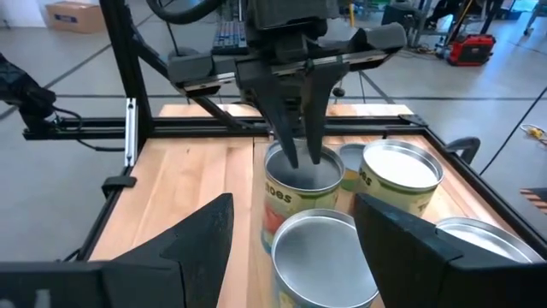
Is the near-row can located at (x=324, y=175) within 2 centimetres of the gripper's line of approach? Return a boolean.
False

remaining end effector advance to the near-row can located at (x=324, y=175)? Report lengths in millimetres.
115 millimetres

